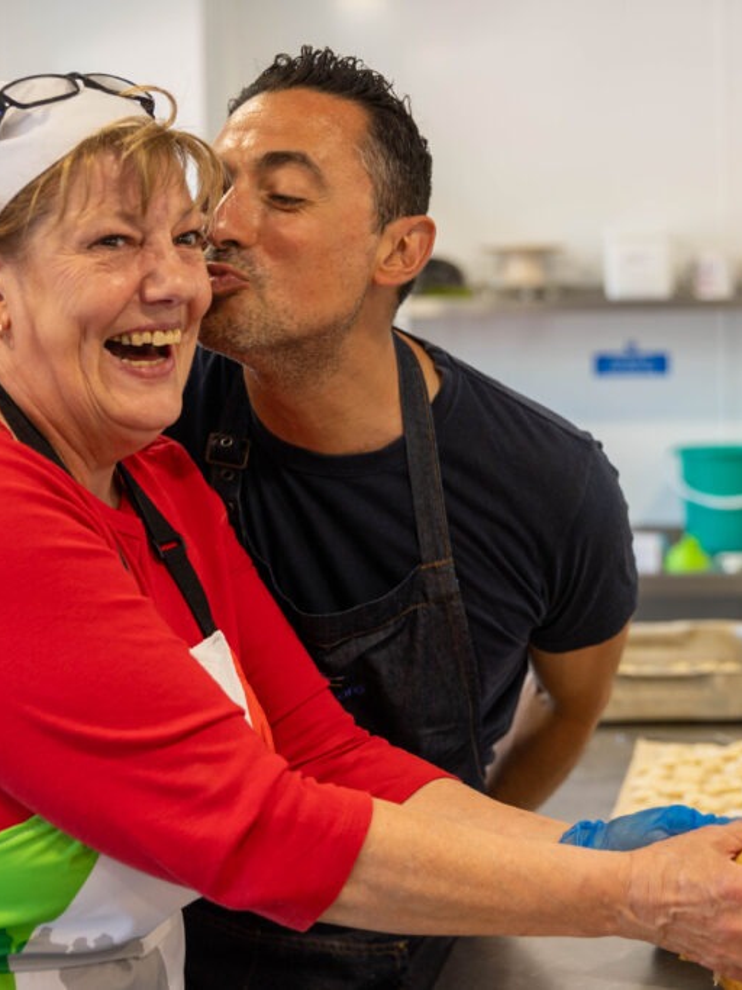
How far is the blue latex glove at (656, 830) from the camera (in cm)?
150.4
